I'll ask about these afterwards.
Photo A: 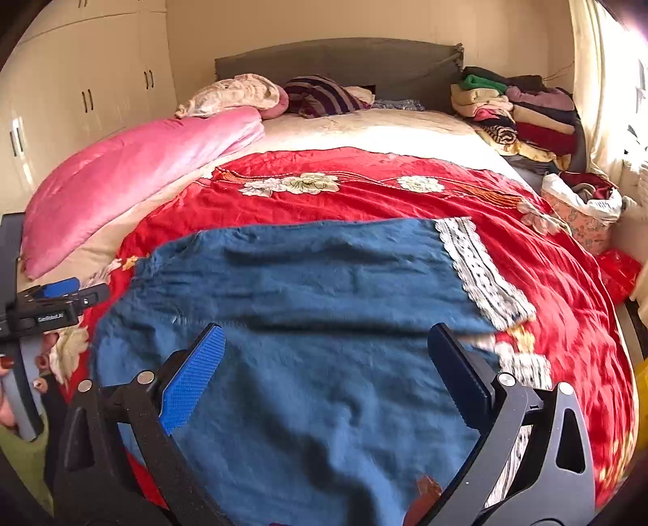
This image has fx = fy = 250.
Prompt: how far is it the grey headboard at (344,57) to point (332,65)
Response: 12.3 centimeters

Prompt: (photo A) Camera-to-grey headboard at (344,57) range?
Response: 147.3 centimeters

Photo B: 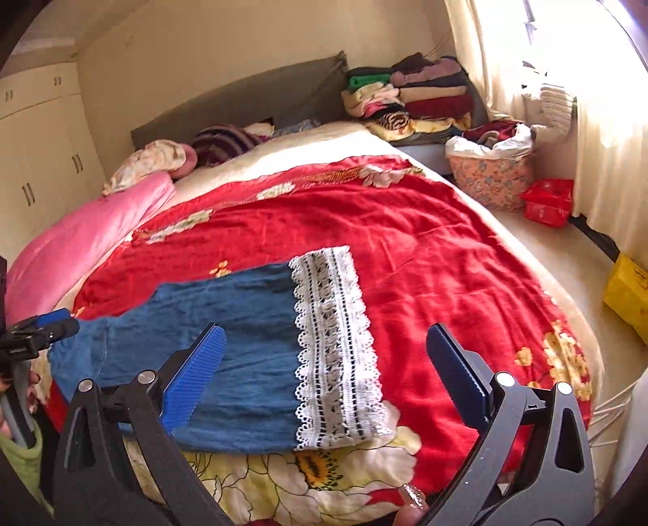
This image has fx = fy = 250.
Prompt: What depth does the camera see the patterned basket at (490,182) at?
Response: 108.9 centimeters

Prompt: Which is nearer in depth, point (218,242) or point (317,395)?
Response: point (317,395)

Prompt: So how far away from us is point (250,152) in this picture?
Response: 140.0 centimeters

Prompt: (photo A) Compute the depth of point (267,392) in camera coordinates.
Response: 18.1 centimeters

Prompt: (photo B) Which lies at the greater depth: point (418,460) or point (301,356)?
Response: point (301,356)

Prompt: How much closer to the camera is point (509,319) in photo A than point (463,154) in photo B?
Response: 93.9 centimeters

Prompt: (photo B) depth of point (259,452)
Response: 14.6 centimeters

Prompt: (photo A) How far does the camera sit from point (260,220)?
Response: 38.5 centimeters

